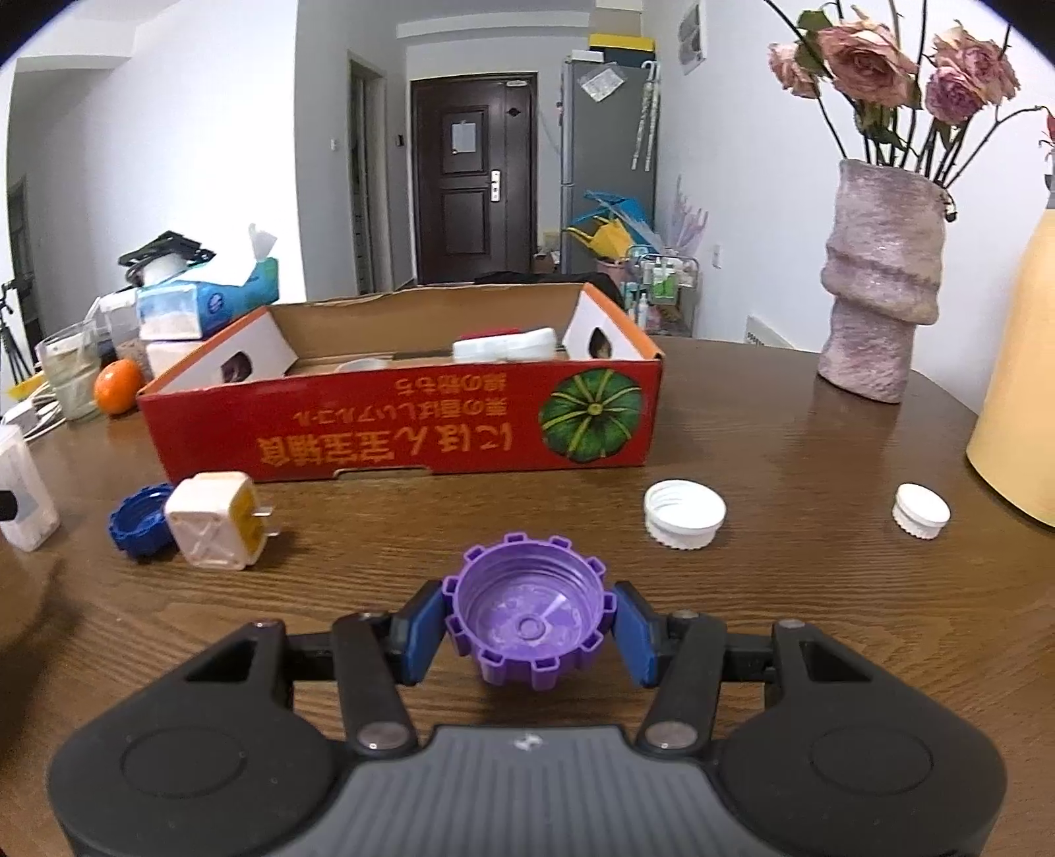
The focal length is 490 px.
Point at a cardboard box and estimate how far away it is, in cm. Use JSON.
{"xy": [401, 422], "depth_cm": 26.4}
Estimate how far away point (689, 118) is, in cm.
169.8
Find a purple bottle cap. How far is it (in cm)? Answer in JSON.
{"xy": [527, 610], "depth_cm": 14.2}
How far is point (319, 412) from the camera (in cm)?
25.5
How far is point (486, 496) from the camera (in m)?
0.270
